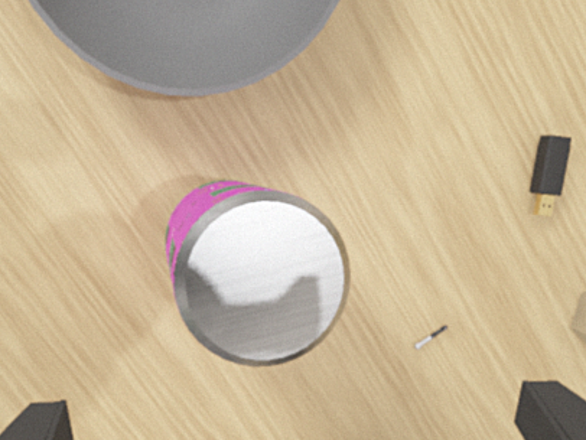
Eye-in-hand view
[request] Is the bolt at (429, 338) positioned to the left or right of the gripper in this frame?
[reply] right
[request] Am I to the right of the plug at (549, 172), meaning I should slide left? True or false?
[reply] false
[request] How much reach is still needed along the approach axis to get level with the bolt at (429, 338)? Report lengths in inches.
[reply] 8.5 inches
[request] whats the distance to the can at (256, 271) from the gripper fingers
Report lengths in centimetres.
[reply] 10.9 centimetres
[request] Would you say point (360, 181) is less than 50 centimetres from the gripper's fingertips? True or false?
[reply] true
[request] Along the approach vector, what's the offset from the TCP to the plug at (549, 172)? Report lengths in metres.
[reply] 0.242 metres
